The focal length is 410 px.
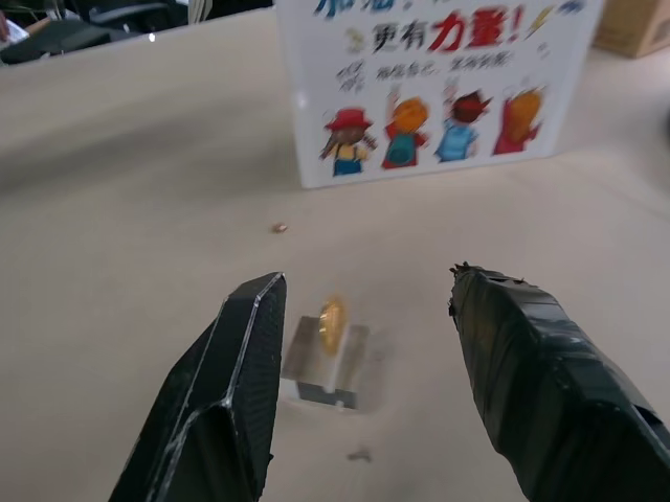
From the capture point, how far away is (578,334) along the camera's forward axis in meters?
0.067

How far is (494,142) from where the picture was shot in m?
0.264

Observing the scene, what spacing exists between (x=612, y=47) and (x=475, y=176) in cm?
25.4

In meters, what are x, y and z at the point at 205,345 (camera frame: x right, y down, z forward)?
(-0.020, 0.016, 0.069)

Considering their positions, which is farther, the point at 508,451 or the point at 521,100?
the point at 521,100

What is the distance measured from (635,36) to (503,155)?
0.717 feet

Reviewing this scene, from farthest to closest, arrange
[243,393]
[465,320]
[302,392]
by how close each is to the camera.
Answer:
[302,392]
[465,320]
[243,393]

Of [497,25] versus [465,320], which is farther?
[497,25]

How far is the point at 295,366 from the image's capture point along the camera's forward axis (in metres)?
0.163

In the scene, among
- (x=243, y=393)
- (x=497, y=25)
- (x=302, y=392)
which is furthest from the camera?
(x=497, y=25)

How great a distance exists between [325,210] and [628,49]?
0.340 meters

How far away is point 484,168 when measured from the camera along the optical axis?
27.0 cm

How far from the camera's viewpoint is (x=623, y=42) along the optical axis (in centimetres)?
37.2

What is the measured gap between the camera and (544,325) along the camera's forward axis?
0.225 ft

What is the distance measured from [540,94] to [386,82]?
0.097 metres

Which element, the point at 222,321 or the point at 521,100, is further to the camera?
the point at 521,100

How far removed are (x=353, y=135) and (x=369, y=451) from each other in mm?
173

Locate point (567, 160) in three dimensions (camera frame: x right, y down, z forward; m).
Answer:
(0.158, -0.060, 0.270)

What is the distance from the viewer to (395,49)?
0.698ft

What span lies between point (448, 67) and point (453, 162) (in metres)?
0.065

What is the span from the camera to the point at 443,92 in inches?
9.23

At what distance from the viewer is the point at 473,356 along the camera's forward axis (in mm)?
89

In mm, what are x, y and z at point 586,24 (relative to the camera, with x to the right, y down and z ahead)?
(140, -123, 221)
